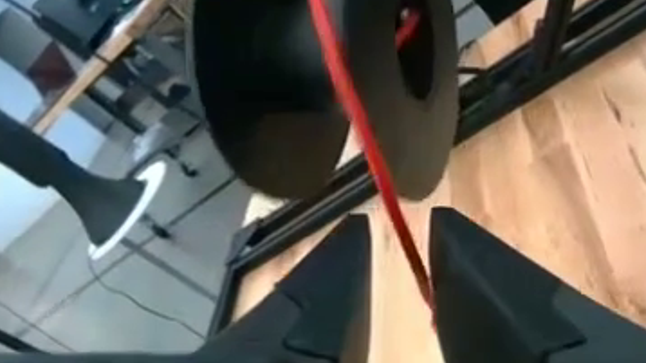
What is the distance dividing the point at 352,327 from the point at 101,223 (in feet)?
6.75

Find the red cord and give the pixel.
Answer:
[396,210]

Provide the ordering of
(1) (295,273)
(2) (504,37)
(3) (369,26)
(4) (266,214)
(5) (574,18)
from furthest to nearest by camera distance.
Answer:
(4) (266,214), (2) (504,37), (5) (574,18), (3) (369,26), (1) (295,273)

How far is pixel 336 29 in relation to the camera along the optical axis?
0.10m

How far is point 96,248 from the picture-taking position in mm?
1973

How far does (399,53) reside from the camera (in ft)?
0.43

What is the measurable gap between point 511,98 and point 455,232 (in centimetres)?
54.9

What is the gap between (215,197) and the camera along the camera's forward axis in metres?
3.30

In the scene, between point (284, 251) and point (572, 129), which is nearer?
point (572, 129)

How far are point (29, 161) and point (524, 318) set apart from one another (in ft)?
6.78

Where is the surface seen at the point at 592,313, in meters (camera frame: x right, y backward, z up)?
(0.031, -0.066, -0.015)

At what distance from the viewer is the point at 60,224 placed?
184.69 inches

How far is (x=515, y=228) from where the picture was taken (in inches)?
20.24

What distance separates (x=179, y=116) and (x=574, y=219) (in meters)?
3.26

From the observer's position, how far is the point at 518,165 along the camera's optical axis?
0.56 meters

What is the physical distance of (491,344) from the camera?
0.07 metres

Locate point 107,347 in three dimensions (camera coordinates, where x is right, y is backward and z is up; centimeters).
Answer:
(-110.5, -314.5, -84.8)

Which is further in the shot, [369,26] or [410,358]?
[410,358]
